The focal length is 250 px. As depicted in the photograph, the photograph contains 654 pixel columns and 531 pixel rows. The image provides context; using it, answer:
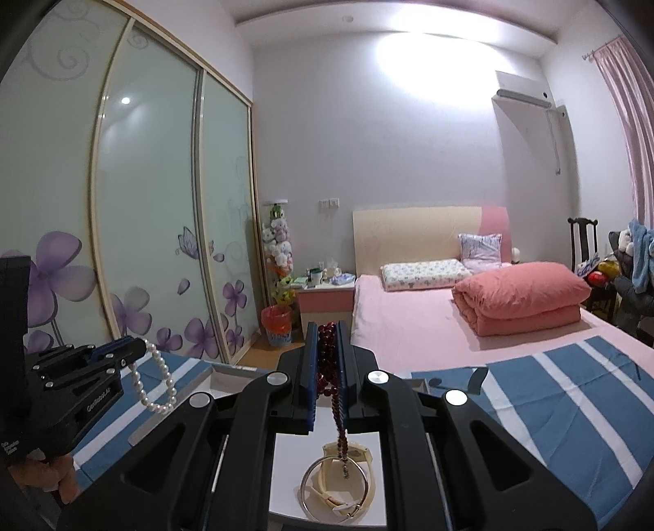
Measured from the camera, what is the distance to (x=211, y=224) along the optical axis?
156.3 centimetres

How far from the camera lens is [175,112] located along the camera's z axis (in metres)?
1.12

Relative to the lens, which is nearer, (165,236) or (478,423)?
(478,423)

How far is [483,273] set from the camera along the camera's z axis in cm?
116.3

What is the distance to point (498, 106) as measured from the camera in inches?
67.39

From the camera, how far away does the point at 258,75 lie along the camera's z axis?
203.2 centimetres

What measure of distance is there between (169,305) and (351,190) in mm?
1662

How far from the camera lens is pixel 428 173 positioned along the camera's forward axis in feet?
6.48

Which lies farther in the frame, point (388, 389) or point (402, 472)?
point (388, 389)

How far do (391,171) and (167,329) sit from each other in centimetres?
202.7

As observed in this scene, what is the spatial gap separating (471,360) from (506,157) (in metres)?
2.08

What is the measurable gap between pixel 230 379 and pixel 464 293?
1281 mm

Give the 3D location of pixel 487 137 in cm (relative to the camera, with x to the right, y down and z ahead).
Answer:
(151.9, -121.1, 180.6)

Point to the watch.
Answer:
(348, 486)

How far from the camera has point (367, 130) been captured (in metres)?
1.99

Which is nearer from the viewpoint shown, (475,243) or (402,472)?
(402,472)

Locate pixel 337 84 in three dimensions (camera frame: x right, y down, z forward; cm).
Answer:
(9.7, -171.6, 194.7)

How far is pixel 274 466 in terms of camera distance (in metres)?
0.20
